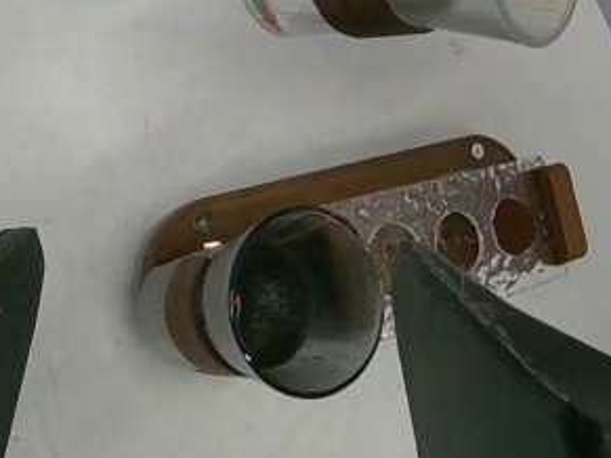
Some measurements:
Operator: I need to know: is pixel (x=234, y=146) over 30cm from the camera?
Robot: yes
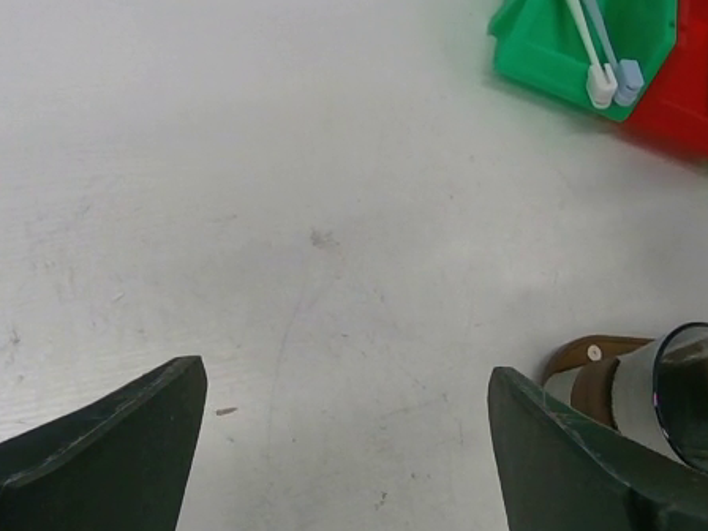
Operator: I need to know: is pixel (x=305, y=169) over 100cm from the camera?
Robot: no
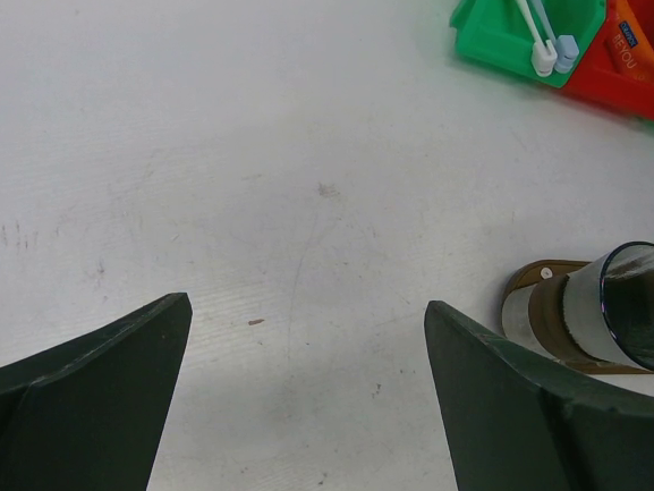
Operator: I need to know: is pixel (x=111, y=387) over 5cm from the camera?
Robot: yes
